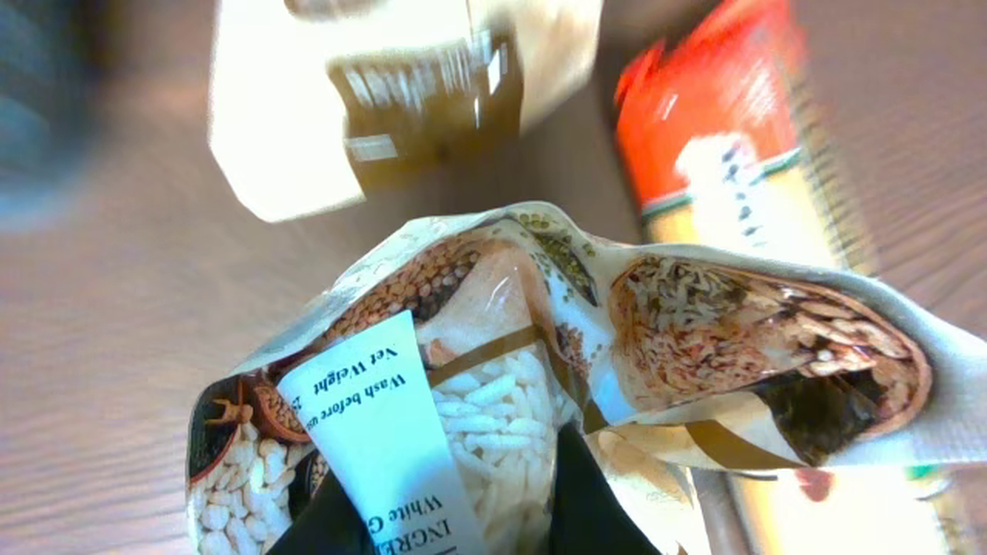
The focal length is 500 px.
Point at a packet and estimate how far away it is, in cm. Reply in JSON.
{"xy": [728, 156], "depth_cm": 17.6}
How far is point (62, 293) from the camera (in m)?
0.189
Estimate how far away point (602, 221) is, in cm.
21.1
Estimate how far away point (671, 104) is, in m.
0.178
